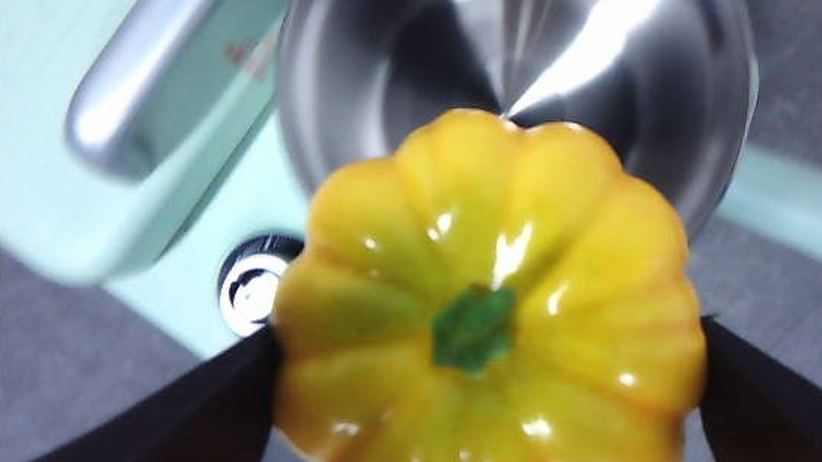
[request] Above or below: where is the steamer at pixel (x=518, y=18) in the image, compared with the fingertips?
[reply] above
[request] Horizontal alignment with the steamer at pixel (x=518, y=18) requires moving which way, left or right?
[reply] right
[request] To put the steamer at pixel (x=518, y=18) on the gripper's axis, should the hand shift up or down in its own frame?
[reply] up
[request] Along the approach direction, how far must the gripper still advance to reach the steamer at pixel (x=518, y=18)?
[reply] 16.4 cm
